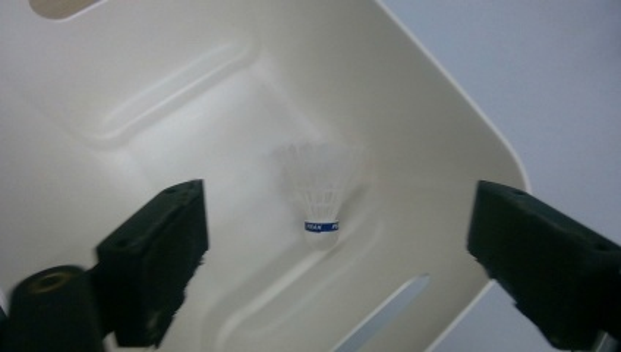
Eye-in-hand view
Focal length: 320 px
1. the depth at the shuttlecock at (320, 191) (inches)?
approximately 9.5 inches
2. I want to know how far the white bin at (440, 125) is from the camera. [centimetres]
approximately 15.5 centimetres
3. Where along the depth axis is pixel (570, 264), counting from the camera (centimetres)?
approximately 6.5 centimetres
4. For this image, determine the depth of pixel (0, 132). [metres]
approximately 0.202 metres
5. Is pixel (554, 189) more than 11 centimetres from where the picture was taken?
yes
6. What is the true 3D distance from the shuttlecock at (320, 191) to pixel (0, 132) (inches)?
approximately 8.4 inches
